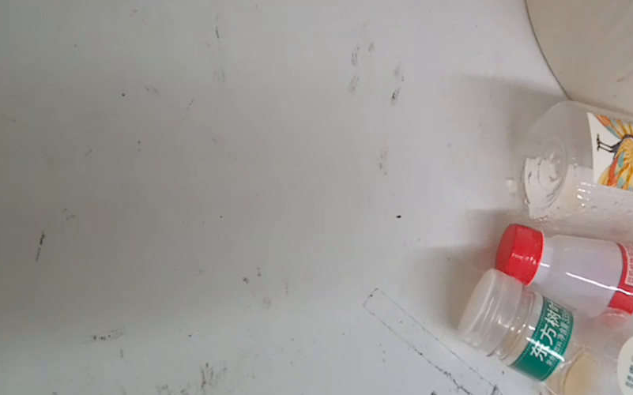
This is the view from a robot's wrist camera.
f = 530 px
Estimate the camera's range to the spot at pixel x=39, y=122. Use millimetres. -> 281 millimetres
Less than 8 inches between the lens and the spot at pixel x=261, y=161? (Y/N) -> N
